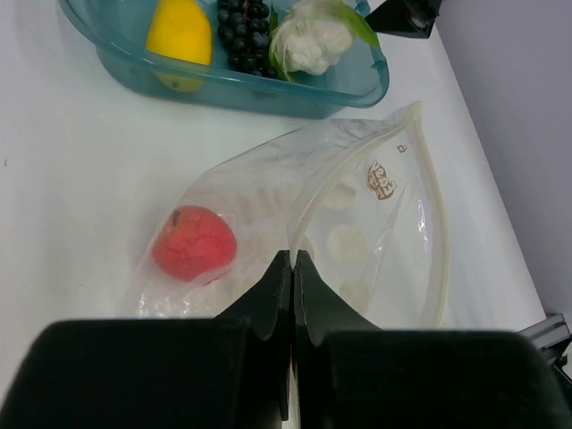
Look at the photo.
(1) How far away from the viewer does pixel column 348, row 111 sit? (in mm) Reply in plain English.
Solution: That's 516 millimetres.
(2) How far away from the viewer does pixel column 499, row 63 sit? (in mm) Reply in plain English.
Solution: That's 690 millimetres.
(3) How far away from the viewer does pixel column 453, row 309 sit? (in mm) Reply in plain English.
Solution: That's 493 millimetres.
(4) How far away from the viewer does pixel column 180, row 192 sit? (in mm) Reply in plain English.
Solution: That's 347 millimetres.
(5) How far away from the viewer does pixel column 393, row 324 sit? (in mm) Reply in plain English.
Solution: That's 437 millimetres.
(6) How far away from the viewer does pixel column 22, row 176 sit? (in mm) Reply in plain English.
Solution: That's 283 millimetres.
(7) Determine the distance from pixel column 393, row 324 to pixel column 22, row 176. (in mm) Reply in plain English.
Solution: Around 418 millimetres.
